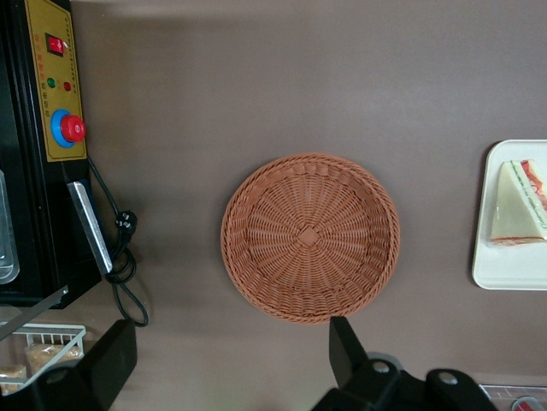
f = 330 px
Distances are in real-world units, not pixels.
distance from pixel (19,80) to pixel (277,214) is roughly 41.2 centimeters
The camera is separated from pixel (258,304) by 57.4 centimeters.
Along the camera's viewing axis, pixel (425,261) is 60.1 centimeters out.
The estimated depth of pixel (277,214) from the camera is 58.0 centimeters.
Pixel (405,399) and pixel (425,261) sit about 55.5 centimeters from each other.
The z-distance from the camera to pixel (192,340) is 65.8 centimeters.
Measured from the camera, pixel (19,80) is 43.7 centimeters away.
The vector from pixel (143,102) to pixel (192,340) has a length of 45.7 centimeters.
